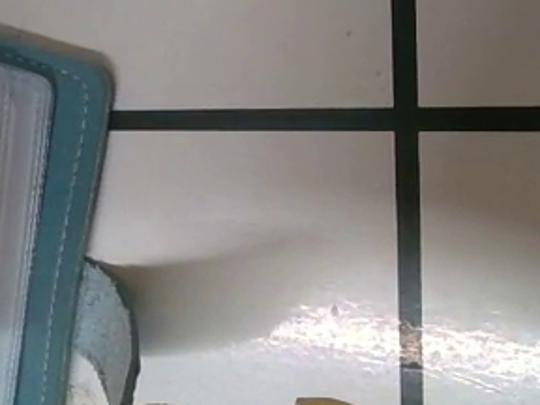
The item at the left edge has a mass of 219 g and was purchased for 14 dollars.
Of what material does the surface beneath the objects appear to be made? Glazed ceramic tile
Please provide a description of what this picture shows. A teal item with stitched edges, clear plastic sleeves and a pale tab lies at the left on glossy, light-coloured tiles separated by dark lines, with a small part of something yellowish at the bottom edge.
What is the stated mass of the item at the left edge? The stated mass of the item is 219 g.
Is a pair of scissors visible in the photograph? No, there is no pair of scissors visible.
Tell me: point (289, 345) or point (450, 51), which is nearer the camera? point (450, 51)
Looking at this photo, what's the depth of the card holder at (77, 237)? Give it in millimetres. 149
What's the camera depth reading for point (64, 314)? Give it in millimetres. 157
